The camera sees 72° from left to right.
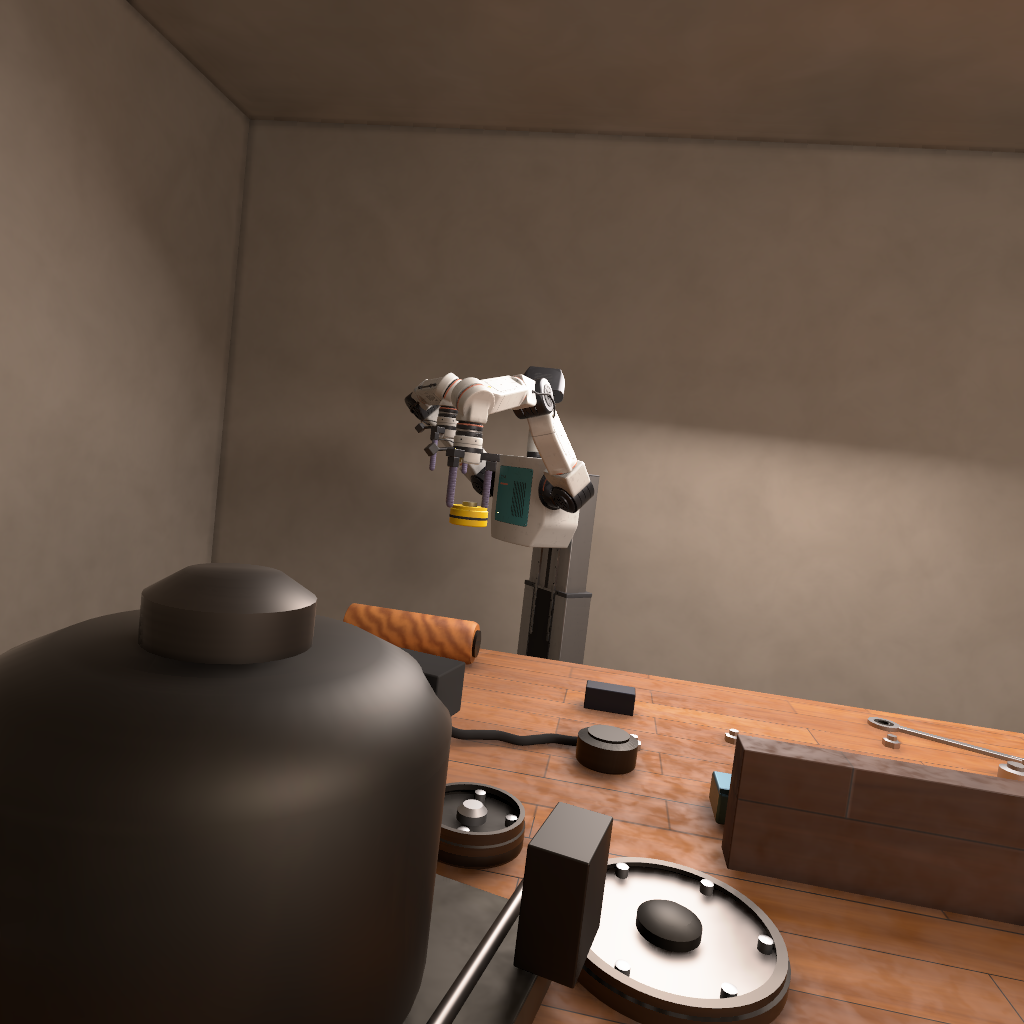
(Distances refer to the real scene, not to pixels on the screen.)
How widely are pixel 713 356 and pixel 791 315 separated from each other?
36.4cm

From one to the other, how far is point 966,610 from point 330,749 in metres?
3.232

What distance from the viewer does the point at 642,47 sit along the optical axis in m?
2.443

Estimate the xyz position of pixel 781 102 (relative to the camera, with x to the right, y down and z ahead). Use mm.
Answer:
(1037, -1575, 2685)

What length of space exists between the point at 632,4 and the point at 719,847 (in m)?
2.433

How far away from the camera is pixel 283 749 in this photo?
46.1cm

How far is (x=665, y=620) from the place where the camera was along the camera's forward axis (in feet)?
10.367

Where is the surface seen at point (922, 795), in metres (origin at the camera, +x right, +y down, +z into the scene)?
(0.540, 0.373, 0.918)

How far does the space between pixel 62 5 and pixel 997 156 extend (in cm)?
350.3

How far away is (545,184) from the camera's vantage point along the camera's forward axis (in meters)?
3.150

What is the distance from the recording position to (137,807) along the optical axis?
1.366 ft

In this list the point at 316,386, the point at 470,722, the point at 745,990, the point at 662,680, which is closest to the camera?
the point at 745,990

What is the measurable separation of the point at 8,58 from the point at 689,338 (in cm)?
257.1

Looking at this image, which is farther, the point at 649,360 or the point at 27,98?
the point at 649,360

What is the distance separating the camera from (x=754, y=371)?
304.9cm

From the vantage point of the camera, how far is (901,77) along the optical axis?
244.4cm

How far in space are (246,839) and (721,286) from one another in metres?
3.075

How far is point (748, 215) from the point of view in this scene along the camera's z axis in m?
3.022

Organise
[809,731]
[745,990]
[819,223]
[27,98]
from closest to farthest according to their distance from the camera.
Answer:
[745,990] < [809,731] < [27,98] < [819,223]

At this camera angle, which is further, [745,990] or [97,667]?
[745,990]

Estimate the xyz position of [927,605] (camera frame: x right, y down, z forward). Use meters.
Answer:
(1.777, 0.400, 2.985)

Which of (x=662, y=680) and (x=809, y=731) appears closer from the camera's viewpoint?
(x=809, y=731)

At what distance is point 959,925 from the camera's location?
2.927ft
